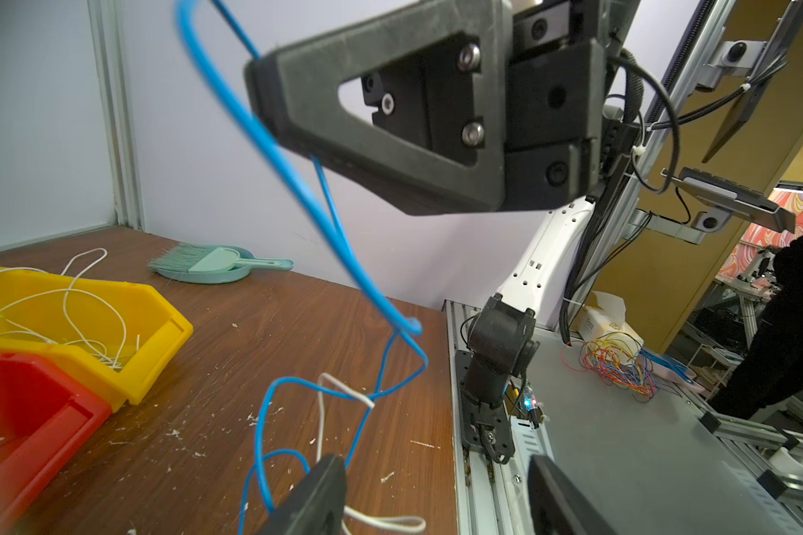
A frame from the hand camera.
Tell me how far the end effector's fingertips are from the yellow plastic bin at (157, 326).
a: 42.5 cm
b: 167.2 cm
c: 84.3 cm
Answer: a: 42.5 cm
